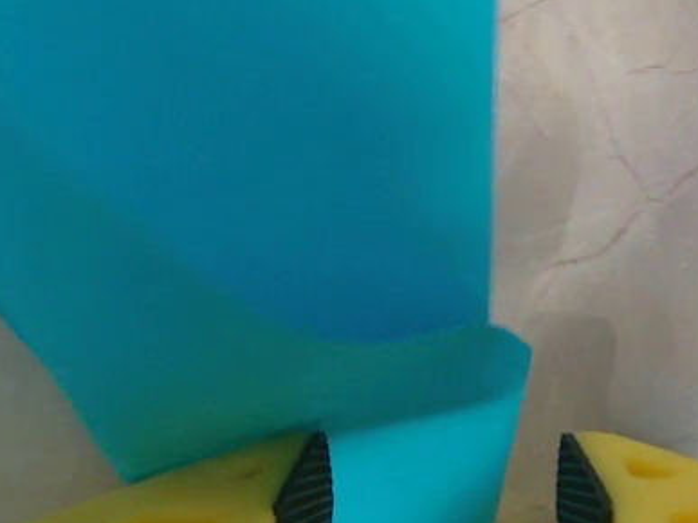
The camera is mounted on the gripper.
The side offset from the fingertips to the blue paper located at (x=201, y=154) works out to 3 cm left.
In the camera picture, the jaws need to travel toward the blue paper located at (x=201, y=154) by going up.
